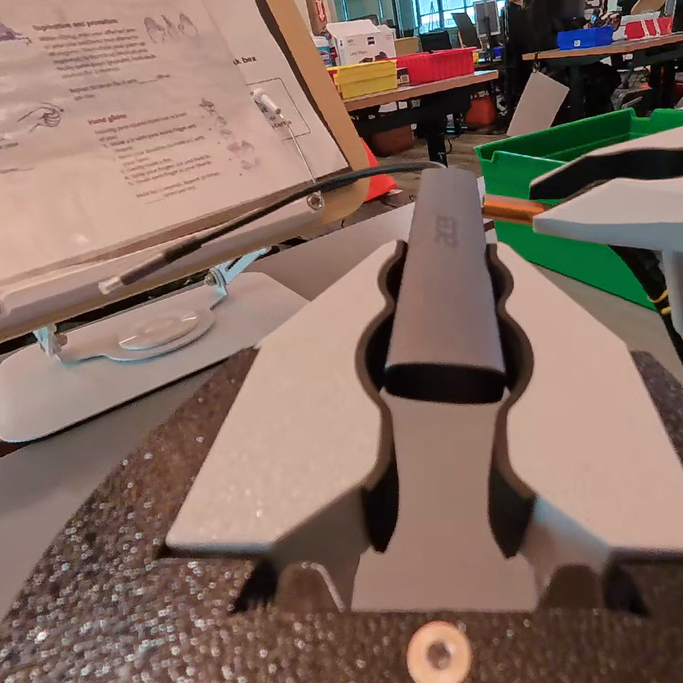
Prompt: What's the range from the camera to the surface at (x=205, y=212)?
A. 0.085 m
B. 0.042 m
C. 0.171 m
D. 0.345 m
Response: D

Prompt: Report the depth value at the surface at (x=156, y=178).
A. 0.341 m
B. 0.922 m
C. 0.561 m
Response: A

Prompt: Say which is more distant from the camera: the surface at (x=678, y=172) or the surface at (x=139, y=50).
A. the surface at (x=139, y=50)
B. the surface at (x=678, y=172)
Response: A

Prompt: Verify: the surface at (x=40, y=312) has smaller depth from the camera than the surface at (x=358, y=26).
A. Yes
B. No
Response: A

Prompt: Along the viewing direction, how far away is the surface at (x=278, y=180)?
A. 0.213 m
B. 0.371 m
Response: B

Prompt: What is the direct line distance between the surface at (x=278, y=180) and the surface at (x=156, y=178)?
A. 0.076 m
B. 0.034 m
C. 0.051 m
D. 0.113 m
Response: A

